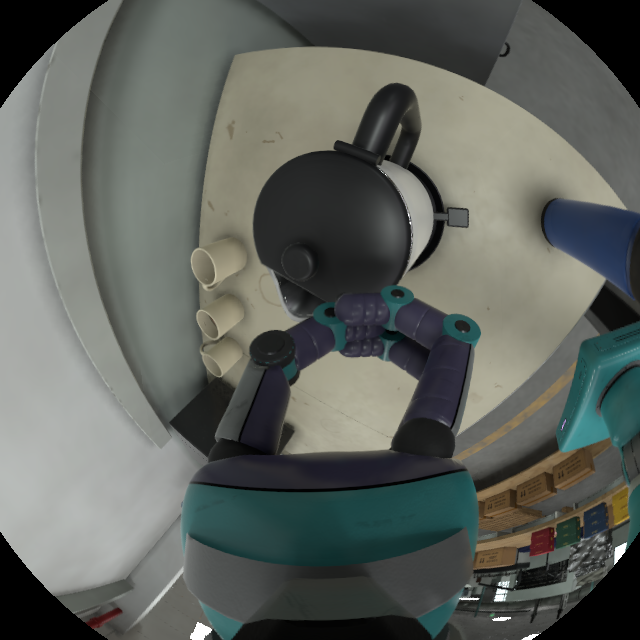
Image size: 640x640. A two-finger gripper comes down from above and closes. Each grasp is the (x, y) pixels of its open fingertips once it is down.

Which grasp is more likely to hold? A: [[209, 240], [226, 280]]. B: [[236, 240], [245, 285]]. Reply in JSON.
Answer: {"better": "A", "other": "misses"}

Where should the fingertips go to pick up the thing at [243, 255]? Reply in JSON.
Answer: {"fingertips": [[214, 238], [229, 280]]}

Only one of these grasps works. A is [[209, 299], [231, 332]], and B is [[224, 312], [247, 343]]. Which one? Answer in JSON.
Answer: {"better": "A", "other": "finger_hits_object"}

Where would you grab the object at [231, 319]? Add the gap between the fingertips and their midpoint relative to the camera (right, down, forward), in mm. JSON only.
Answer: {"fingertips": [[210, 299], [232, 329]], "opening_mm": 86, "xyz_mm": [-224, -12, 492]}

